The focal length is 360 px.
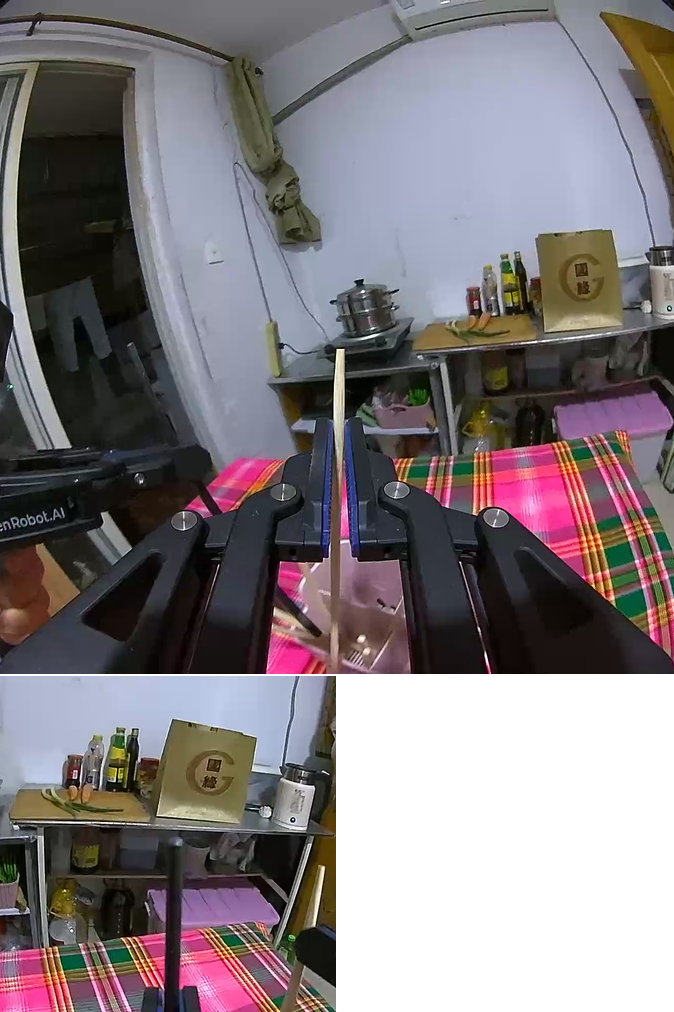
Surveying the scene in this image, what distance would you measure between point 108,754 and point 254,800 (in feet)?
2.065

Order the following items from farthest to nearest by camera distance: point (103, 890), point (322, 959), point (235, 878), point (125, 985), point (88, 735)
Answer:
point (235, 878) → point (103, 890) → point (88, 735) → point (125, 985) → point (322, 959)

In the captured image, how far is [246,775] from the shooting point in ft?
3.798

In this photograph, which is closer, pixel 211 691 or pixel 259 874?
pixel 211 691

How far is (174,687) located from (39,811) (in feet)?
2.574

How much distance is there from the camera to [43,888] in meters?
1.112

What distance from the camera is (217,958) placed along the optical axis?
56.5cm

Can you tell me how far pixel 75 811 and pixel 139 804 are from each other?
27.2 centimetres

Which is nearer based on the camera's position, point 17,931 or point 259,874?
point 17,931

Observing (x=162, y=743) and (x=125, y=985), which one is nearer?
(x=125, y=985)

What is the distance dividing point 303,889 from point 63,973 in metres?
1.283

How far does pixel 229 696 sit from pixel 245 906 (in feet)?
3.058

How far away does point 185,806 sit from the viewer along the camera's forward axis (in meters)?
1.162

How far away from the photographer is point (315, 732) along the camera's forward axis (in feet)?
5.452

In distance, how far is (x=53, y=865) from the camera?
1388 mm

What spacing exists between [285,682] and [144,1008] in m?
1.738

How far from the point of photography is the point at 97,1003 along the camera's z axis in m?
0.441

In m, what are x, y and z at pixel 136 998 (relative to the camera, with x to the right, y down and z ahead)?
(-0.044, 0.212, 0.458)

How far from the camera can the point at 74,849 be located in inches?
55.06

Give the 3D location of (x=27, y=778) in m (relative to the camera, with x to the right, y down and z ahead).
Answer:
(-0.568, -0.285, 1.371)

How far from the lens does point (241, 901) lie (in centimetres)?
152.0

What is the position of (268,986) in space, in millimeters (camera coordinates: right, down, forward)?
(158, 219, 512)

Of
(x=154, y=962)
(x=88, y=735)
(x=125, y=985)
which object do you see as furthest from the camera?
(x=88, y=735)
